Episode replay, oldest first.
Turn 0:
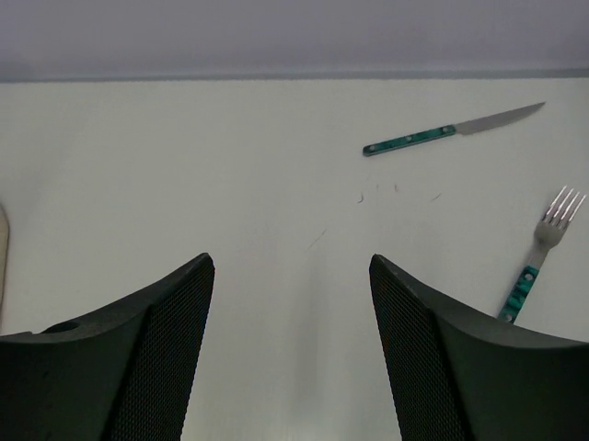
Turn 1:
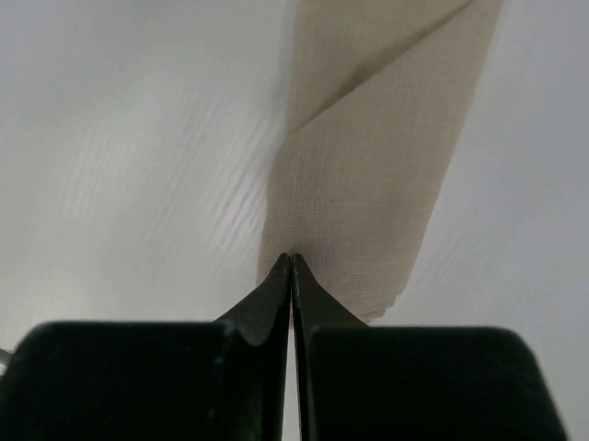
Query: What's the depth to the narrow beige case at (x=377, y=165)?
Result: 171 mm
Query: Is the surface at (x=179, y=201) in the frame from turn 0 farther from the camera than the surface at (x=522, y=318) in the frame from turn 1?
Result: yes
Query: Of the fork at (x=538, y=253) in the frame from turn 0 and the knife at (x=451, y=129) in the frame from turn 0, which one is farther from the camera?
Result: the knife
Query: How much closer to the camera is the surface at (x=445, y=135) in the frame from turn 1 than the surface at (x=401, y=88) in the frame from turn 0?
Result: 317 mm
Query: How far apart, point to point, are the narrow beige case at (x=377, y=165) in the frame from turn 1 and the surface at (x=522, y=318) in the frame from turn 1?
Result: 122 mm
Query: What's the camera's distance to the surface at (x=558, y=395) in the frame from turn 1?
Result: 214 mm
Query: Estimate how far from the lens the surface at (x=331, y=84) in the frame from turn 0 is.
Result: 506 mm
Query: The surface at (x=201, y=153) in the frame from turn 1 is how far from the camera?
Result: 176 mm
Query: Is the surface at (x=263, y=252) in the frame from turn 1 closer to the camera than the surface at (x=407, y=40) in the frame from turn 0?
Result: yes
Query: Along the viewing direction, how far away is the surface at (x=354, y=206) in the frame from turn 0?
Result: 406 mm
